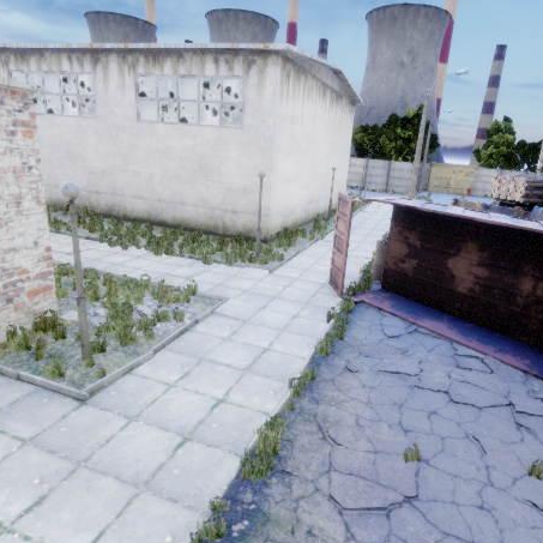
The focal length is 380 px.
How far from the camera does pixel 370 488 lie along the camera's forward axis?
16.9 feet

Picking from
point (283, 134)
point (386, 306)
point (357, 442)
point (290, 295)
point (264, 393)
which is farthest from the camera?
point (283, 134)

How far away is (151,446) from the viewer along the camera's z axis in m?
5.80

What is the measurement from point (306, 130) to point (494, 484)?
59.6ft

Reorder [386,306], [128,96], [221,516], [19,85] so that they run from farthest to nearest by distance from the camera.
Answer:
[128,96] > [386,306] > [19,85] > [221,516]

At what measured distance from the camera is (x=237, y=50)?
1591 centimetres

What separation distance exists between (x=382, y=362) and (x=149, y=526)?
542cm

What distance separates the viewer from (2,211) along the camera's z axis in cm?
797

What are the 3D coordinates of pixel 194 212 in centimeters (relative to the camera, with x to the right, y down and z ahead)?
(-361, -283, 1880)

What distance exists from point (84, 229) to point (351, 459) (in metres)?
16.7

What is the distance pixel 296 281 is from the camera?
43.0ft

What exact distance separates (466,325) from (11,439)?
999cm

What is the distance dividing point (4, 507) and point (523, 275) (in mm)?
10523

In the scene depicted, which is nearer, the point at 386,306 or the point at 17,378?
the point at 17,378

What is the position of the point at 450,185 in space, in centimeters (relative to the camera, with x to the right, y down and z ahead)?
(2465, -1185, 5081)

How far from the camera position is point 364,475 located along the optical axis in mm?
5361

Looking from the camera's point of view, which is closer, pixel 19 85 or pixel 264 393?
pixel 264 393

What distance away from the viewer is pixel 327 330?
30.7 ft

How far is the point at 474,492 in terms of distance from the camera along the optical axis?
513 cm

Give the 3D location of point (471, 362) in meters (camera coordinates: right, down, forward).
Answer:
(4.54, 2.06, 8.35)

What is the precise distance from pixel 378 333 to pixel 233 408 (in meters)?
4.53

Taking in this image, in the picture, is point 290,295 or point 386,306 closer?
point 386,306

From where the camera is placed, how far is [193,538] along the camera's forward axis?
4.35 metres
